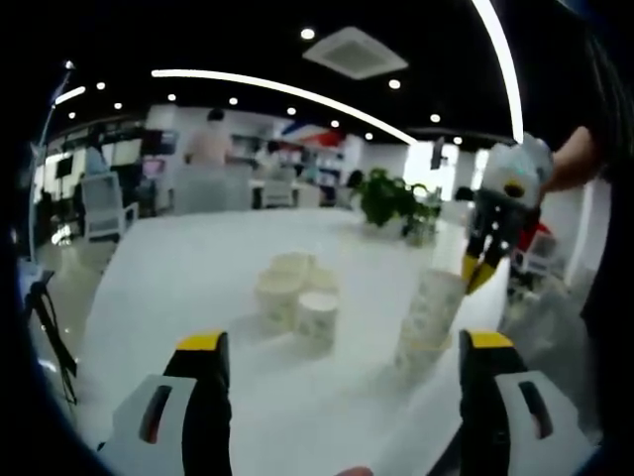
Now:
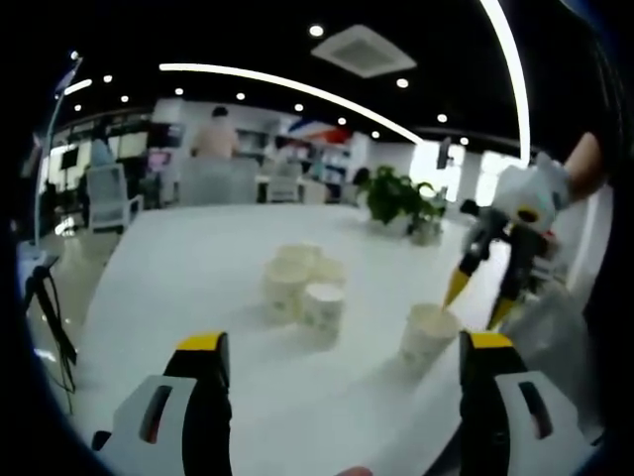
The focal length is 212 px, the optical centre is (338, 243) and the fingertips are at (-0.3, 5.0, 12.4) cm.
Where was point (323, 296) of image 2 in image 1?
[317, 306]
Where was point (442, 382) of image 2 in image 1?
[438, 386]
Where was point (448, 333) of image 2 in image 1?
[442, 340]
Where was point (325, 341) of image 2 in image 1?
[320, 350]
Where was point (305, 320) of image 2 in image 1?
[300, 330]
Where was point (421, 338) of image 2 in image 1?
[415, 343]
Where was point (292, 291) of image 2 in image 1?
[286, 301]
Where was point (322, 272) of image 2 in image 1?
[315, 281]
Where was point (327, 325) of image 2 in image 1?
[321, 335]
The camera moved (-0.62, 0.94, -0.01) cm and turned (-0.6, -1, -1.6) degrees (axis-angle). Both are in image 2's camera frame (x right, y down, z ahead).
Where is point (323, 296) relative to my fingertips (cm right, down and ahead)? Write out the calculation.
Same point in image 1: (317, 306)
Lens distortion: small
Without the rotation = (317, 306) rotated by (0.6, 1, 1.6) degrees = (319, 303)
Disparity in y = 303 - 296 = 7 px, too small to triangulate
Depth: about 26.2 cm
Right of the camera: about -1.9 cm
Down from the camera: about 6.7 cm
From the fingertips = (right, down, depth) - fingertips = (-1.9, 6.7, 26.2) - (-0.3, 5.0, 12.4) = (-1.6, 1.7, 13.8) cm
Between the fingers? no
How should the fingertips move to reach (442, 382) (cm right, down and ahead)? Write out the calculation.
Same point in image 1: (438, 386)
Lens distortion: too large to triangulate
Depth: about 22.5 cm
Right of the camera: about 14.7 cm
Down from the camera: about 19.6 cm
From the fingertips = (right, down, depth) - fingertips = (14.7, 19.6, 22.5) - (-0.3, 5.0, 12.4) = (15.0, 14.6, 10.1) cm
Between the fingers? no
